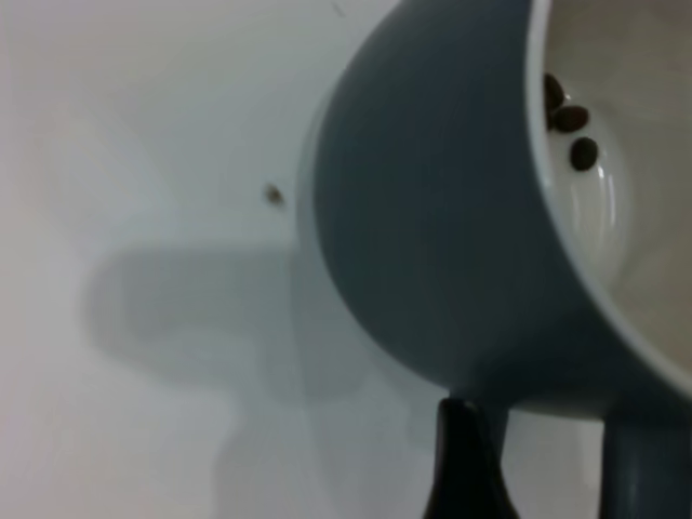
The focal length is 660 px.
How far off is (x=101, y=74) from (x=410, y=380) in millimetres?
105

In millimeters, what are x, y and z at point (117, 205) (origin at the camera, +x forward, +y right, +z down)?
(151, -51, -14)

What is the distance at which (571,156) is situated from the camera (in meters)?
0.19

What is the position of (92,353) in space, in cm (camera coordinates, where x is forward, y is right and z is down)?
(14.9, -5.6, 2.0)

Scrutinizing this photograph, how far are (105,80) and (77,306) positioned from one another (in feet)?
0.17

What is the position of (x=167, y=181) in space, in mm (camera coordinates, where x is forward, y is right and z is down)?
(155, -41, -20)

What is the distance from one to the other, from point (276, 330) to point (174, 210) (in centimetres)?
3.8

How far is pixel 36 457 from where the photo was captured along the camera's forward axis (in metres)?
0.14

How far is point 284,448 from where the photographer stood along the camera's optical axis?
16.1 centimetres

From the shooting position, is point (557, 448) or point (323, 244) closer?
point (323, 244)

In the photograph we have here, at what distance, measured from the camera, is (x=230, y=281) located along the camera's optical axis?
15.8cm

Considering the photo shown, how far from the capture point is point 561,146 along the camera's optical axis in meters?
0.18

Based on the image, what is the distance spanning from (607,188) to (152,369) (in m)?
0.13

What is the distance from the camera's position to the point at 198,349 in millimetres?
156

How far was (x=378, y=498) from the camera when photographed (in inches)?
6.62

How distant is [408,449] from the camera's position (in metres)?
0.17

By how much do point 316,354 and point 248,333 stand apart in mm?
18

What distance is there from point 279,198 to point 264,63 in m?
0.03

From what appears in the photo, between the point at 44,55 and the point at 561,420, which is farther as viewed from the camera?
the point at 561,420

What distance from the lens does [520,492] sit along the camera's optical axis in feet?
0.59

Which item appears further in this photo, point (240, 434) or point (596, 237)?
point (596, 237)
